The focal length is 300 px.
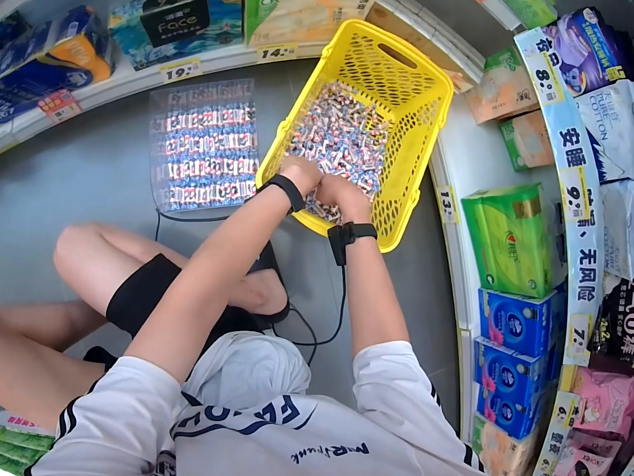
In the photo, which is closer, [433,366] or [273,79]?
[273,79]

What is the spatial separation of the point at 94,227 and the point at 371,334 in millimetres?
516

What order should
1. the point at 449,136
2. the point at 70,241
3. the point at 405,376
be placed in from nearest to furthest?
the point at 405,376 < the point at 70,241 < the point at 449,136

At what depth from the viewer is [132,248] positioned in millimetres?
469

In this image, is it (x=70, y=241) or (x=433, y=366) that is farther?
(x=433, y=366)

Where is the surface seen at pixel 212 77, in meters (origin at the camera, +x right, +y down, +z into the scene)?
(-0.277, -0.425, 0.681)

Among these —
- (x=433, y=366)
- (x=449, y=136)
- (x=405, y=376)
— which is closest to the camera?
(x=405, y=376)

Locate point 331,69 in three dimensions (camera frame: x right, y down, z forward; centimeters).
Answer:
(4.1, -46.3, 73.9)

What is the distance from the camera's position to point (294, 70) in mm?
744

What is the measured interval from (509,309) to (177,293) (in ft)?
2.492

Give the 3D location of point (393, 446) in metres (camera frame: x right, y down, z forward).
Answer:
(0.085, 0.232, 0.268)

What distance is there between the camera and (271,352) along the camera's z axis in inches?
17.87

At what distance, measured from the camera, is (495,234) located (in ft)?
2.166

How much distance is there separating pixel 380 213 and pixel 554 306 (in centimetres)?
51.1

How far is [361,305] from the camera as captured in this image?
42.7 centimetres

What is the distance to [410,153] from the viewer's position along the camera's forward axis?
669 millimetres

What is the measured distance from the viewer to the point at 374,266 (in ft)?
1.441

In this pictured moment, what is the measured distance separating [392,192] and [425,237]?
0.308 m

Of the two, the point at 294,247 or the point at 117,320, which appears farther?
the point at 294,247

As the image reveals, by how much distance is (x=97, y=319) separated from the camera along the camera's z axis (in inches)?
18.57

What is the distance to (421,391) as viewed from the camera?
31.5 centimetres

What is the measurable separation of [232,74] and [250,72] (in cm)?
5.0

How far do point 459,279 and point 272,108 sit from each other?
0.715m
